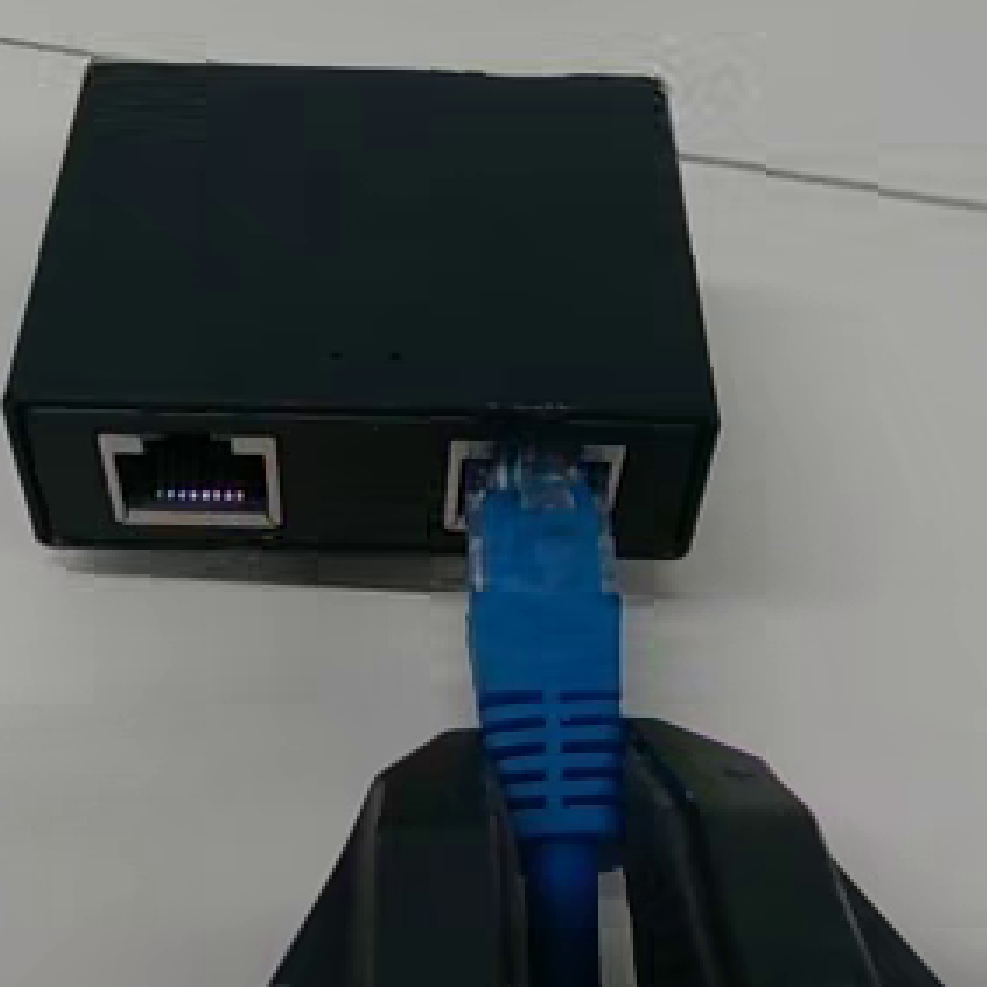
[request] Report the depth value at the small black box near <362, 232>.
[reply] About 12.4 centimetres.
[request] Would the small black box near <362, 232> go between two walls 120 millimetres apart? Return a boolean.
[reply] True
